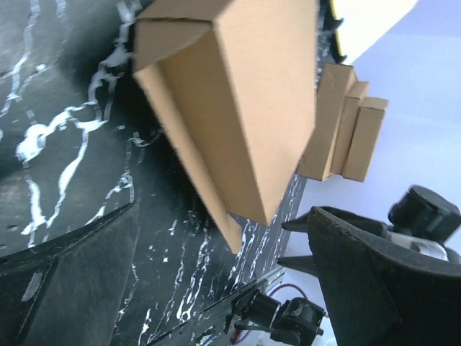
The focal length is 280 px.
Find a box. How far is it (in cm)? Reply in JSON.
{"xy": [338, 78], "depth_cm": 61.8}
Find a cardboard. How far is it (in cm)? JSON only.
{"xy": [373, 107], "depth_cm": 60.5}
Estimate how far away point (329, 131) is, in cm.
63.8
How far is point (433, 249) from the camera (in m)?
0.315
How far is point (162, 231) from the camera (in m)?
0.268
